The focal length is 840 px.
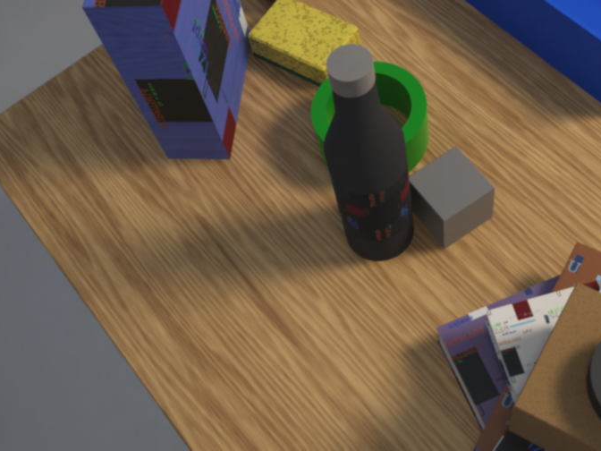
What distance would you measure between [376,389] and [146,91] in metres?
0.312

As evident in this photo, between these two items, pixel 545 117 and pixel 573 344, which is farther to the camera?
pixel 545 117

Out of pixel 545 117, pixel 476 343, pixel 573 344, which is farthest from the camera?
pixel 545 117

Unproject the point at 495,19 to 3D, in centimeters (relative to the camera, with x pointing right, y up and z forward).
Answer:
(19.0, 20.1, 81.2)

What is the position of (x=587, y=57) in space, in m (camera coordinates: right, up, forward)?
(0.252, 0.147, 0.727)

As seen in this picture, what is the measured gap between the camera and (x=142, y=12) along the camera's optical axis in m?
0.620

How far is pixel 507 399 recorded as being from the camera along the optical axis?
597 mm

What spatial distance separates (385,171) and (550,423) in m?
0.206

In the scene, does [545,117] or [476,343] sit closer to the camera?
[476,343]

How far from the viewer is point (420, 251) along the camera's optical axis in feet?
2.346

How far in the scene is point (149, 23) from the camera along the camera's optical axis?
0.630 m

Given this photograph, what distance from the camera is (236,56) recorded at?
805 mm

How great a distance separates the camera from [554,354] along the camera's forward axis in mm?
515

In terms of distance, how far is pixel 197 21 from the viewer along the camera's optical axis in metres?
0.689

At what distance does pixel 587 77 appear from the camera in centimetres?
74.6

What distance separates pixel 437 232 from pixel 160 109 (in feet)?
0.858

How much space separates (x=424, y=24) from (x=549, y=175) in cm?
21.0
